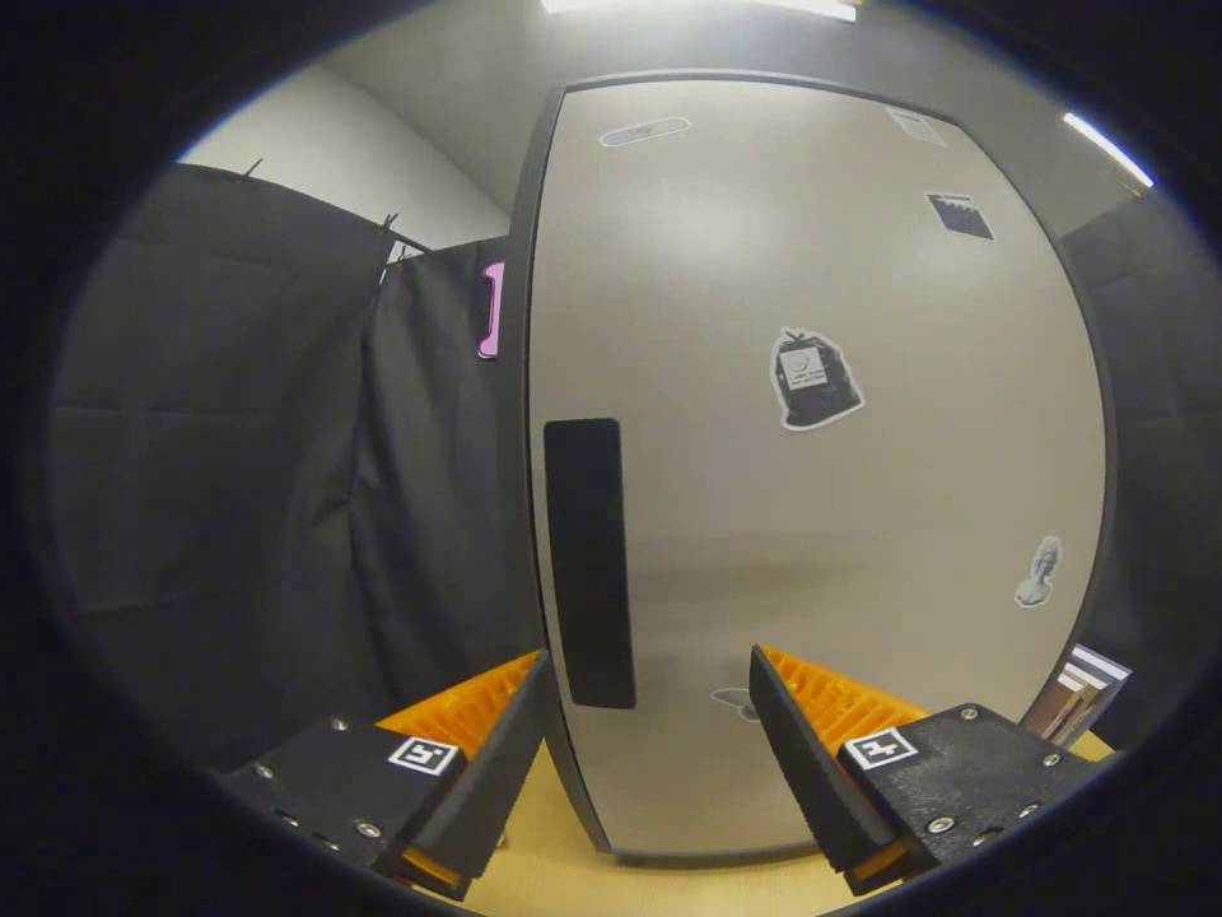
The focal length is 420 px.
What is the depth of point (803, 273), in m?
0.176
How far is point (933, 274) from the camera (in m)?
0.167
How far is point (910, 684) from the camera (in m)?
0.171
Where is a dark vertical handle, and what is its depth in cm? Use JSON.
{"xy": [577, 498], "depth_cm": 18.3}
